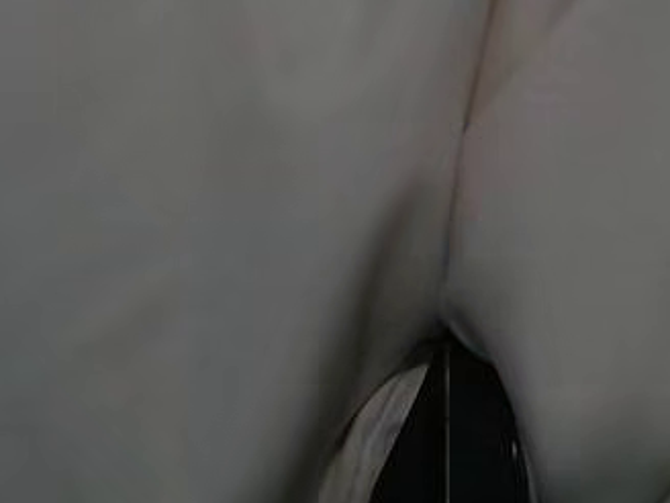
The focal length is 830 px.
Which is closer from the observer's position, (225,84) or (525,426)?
(525,426)

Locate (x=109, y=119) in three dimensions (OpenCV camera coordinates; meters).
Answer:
(-0.027, -0.016, 0.103)

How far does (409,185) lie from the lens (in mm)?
94

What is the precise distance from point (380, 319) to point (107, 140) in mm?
39

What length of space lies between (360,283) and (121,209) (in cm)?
3.0

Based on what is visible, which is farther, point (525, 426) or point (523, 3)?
point (523, 3)

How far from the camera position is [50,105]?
0.105m

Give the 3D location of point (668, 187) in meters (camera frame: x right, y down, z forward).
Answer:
(0.037, -0.007, 0.088)

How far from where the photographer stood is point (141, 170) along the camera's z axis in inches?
3.97

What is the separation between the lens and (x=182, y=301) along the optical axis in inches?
3.74

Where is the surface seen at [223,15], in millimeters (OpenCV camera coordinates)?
(-14, -30, 106)

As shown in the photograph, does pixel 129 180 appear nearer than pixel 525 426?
No

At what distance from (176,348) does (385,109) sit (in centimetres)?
3.6

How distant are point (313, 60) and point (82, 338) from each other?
42mm

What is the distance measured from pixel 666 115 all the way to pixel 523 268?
0.027 m

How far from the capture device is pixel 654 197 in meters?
0.087

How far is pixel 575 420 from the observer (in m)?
0.077

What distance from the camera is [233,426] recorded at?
0.291 feet

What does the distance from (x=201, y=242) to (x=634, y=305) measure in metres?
0.048

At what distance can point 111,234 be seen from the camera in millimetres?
99

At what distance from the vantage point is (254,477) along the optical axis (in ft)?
0.285
